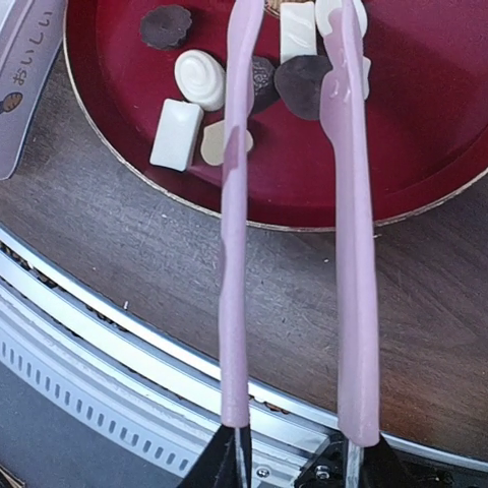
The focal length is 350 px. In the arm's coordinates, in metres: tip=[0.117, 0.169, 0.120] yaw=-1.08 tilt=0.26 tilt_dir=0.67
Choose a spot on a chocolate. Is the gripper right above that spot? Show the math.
Chocolate: at (166, 25)
Where the gripper would land: (305, 301)
Offset right in the image ≈ -0.072 m
Offset up in the image ≈ 0.162 m
Image right, in the arm's axes = (cos(yaw), sin(yaw)) = (cos(-1.08), sin(-1.08)) = (0.471, -0.882)
Image up, in the arm's axes = (-sin(yaw), cos(yaw)) = (0.882, 0.471)
Move = offset right * image right + offset up * image up = -0.072 * (0.471, -0.882) + 0.162 * (0.882, 0.471) = (0.109, 0.140) m
New position = tip + move = (0.117, 0.169) + (0.109, 0.140) = (0.226, 0.309) m
Distance to move = sqrt(0.109^2 + 0.140^2) = 0.177 m
Lined up (within 0.02 m)? 0.177 >= 0.02, so no
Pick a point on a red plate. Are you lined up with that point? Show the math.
Red plate: at (460, 73)
Where the gripper would land: (305, 301)
Offset right in the image ≈ 0.095 m
Offset up in the image ≈ 0.137 m
Image right, in the arm's axes = (cos(yaw), sin(yaw)) = (cos(-1.08), sin(-1.08)) = (0.471, -0.882)
Image up, in the arm's axes = (-sin(yaw), cos(yaw)) = (0.882, 0.471)
Move = offset right * image right + offset up * image up = 0.095 * (0.471, -0.882) + 0.137 * (0.882, 0.471) = (0.166, -0.019) m
New position = tip + move = (0.117, 0.169) + (0.166, -0.019) = (0.283, 0.150) m
Distance to move = sqrt(0.166^2 + (-0.019)^2) = 0.167 m
Lined up (within 0.02 m)? 0.167 >= 0.02, so no
